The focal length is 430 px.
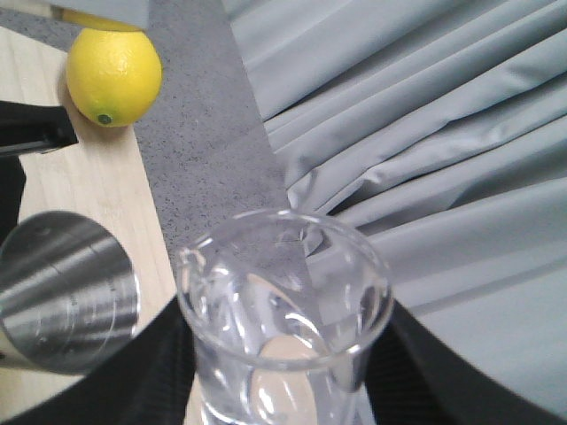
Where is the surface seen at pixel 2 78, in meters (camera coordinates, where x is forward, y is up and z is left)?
(0.273, 0.078, 0.178)

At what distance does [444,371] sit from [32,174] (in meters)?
0.27

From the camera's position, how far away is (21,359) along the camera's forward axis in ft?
0.45

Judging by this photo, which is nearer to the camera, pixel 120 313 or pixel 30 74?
pixel 120 313

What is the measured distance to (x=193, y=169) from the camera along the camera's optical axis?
0.47 meters

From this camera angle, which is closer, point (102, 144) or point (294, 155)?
point (102, 144)

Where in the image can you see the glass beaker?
(283, 328)

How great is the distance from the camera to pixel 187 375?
96mm

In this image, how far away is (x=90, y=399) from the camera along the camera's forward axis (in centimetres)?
6.7

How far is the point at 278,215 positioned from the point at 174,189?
12.99 inches

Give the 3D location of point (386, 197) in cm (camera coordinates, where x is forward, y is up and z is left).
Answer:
(59.7, 0.9, -13.8)

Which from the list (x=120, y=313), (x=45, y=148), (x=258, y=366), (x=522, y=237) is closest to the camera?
(x=258, y=366)

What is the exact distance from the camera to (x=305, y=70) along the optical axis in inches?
26.63

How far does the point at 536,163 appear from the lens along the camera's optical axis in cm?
53.1

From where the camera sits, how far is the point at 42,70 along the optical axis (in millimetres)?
305

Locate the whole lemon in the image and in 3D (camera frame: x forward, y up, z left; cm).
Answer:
[113,77], at (29.2, 8.4, 11.6)

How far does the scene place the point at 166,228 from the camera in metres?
0.39

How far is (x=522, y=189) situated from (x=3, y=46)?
54.3cm

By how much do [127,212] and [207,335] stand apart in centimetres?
26.6
